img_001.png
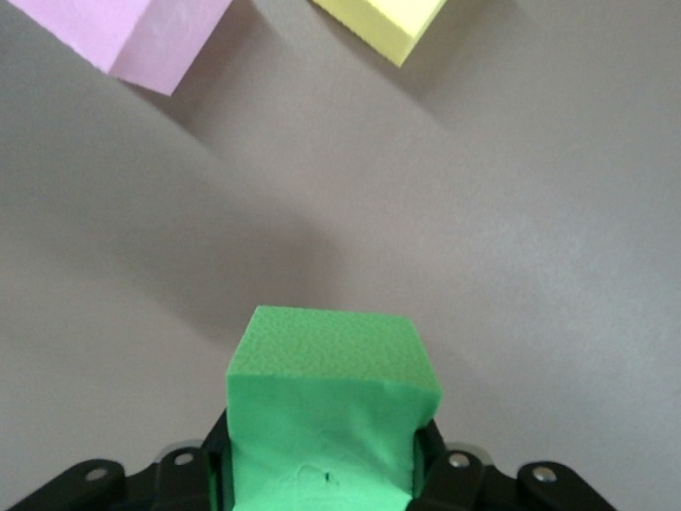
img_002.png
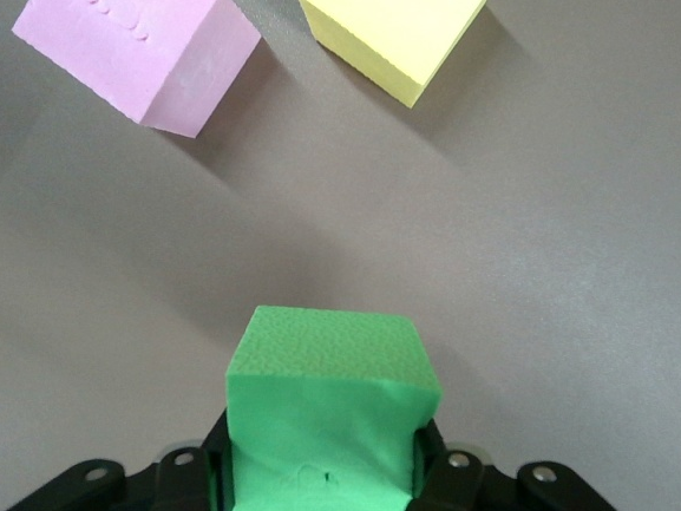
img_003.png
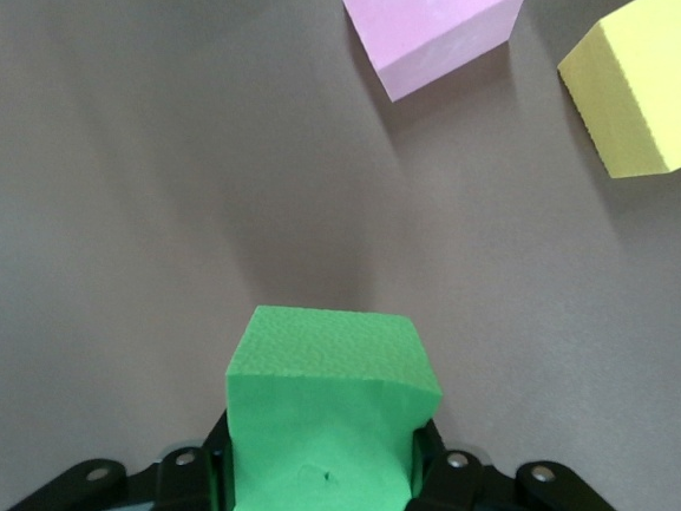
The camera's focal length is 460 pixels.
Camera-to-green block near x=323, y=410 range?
12.6 centimetres

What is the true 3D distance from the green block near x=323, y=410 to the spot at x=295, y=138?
16.3 centimetres

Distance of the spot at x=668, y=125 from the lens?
15.8 centimetres

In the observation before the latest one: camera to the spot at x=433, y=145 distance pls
23.6 centimetres

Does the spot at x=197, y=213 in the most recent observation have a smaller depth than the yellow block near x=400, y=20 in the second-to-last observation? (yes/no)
No

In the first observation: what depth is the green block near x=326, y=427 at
12.5 centimetres

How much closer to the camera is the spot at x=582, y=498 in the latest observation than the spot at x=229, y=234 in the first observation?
14.7 centimetres

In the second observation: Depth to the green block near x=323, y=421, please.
12.5 centimetres

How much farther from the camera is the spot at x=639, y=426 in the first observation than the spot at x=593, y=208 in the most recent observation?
3.5 centimetres

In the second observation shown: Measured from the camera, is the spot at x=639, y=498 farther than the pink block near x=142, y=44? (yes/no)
Yes

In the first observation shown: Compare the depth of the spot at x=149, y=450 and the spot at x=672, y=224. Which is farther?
The spot at x=149, y=450

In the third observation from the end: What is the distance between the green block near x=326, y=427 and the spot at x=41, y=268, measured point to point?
20.7 centimetres

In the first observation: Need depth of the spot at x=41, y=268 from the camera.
25.2 centimetres

